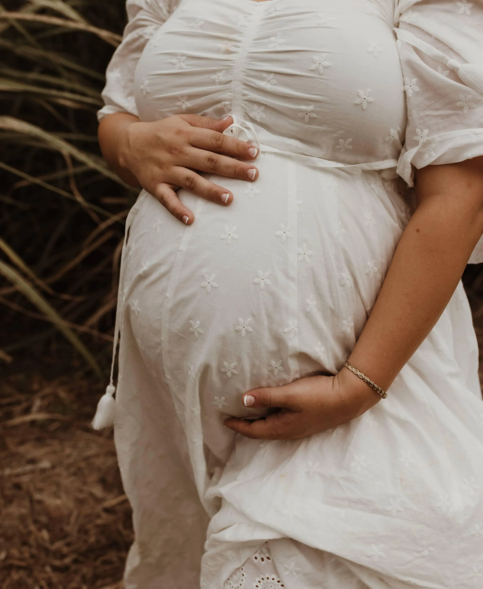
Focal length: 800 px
what is distance between the white tassel seen at (105, 410) and the gold braided bracelet seen at (366, 380)
Give it in centimeters.
Answer:
34.3 cm.
depth of the spot at pixel (272, 319)
Give it in centimeters.
Answer:
81.0 cm.
I'm trying to tell which is farther from the camera, the gold braided bracelet or the white tassel.
Answer:
The white tassel.
